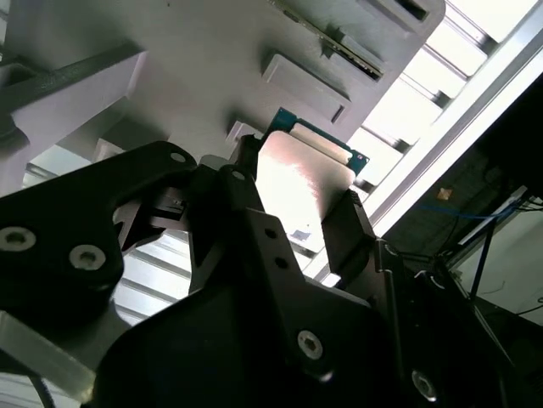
[request] Tell me the distance from the viewpoint to the cpu. (Use "none" if it's out of view.)
[reply] Roughly 0.146 m
